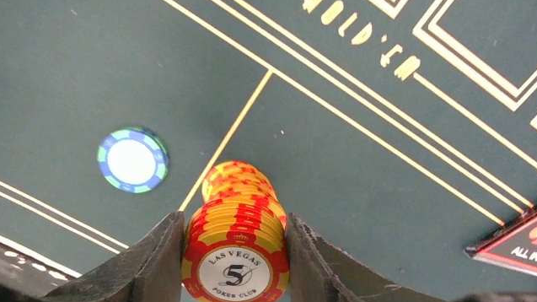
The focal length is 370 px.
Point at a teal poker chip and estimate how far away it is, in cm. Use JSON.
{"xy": [131, 155], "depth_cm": 21.5}
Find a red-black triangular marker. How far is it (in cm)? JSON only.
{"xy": [523, 247], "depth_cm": 23.5}
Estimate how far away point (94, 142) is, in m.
0.220
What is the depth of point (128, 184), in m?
0.222
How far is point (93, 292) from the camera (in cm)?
7.2
